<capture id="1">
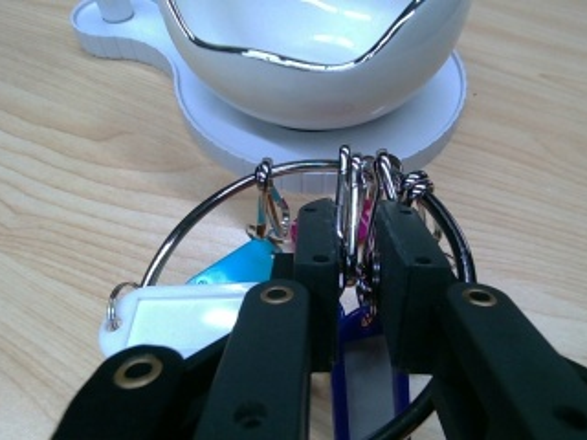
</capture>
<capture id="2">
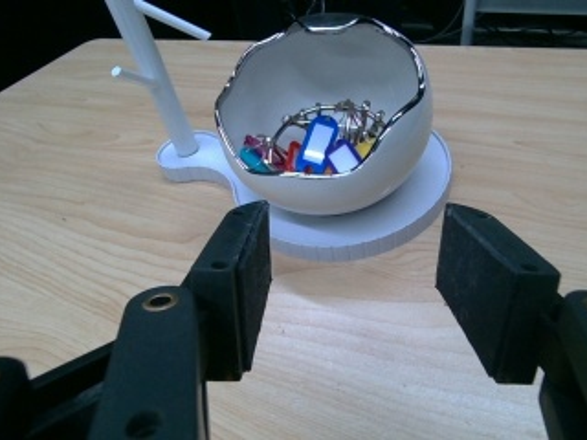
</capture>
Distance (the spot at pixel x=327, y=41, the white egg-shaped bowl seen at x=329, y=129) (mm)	59
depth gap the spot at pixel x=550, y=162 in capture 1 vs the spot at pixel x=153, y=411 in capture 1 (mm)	153
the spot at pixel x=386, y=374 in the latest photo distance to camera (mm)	205
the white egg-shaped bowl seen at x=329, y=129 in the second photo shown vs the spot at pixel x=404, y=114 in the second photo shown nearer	spot at pixel x=404, y=114 in the second photo shown
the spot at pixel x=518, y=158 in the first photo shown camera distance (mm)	208
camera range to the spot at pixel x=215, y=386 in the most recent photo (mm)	221
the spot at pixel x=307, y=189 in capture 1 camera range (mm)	196
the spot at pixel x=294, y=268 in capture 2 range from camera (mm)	266
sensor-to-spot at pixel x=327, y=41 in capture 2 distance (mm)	273
